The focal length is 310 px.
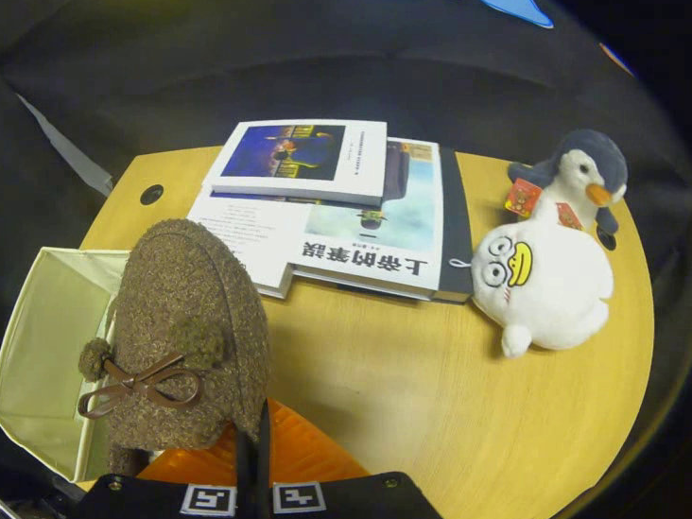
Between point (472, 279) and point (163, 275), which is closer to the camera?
point (163, 275)

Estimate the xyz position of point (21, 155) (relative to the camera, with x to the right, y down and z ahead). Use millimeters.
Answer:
(-857, -382, 456)

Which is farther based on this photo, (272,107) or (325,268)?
(272,107)

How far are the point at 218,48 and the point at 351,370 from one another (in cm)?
62.7

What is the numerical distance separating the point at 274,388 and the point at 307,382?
0.136 ft

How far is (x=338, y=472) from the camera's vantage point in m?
0.08

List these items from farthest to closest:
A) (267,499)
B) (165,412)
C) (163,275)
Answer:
1. (163,275)
2. (165,412)
3. (267,499)

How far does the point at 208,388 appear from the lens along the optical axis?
0.10 metres

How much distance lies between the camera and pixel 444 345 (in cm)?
35.6

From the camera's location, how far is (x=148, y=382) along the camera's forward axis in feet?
0.30

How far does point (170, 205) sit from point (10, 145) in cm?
62.1

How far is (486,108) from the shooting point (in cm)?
45.5

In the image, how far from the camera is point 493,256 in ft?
1.07

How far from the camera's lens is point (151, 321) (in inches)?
4.22

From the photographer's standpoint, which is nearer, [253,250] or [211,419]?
[211,419]

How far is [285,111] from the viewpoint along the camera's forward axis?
53.6cm

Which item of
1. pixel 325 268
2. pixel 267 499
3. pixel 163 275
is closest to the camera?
pixel 267 499

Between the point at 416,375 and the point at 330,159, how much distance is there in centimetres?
32.0

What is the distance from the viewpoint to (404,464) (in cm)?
28.2

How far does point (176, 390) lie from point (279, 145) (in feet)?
1.32

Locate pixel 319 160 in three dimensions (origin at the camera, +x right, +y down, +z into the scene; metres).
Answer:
(-0.028, -0.147, 0.385)

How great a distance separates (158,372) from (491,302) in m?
0.33

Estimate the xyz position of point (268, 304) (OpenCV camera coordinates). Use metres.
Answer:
(-0.101, 0.069, 0.395)
